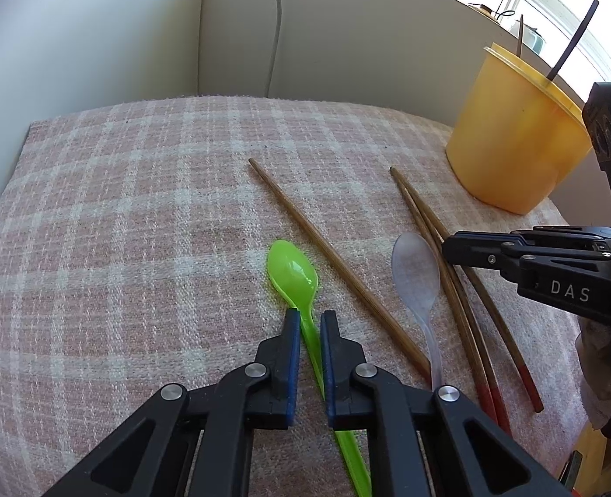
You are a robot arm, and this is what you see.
camera depth of the spot at (326,68): 354 millimeters
depth of the spot at (186,261): 130 millimeters
3D distance between the spot at (240,158) and the spot at (186,261): 88 millimeters
the spot at (139,159) camera depth: 160 millimeters
the spot at (240,158) distance from lens: 180 millimeters
